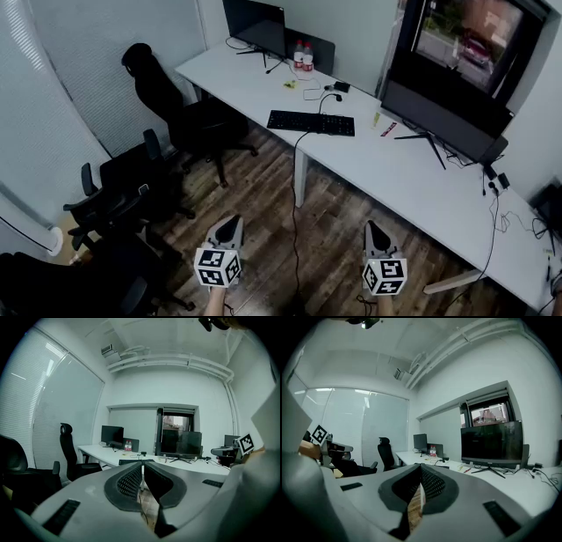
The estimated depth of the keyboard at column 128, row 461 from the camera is 0.7 m.
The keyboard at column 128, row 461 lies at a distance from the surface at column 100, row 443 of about 1.1 m.
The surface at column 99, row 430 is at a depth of 1.5 m.
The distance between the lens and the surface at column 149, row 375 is 1.4 m.
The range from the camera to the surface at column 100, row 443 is 1.4 m.
